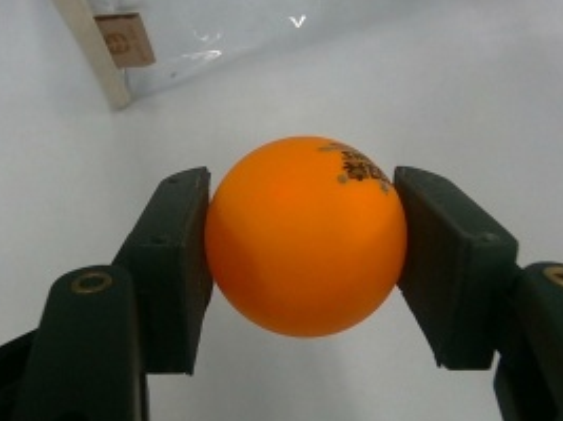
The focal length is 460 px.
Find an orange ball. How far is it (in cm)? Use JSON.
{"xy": [304, 226], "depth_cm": 8.4}
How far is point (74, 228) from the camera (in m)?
0.223
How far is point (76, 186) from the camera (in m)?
0.227
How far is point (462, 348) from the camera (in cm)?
8.1
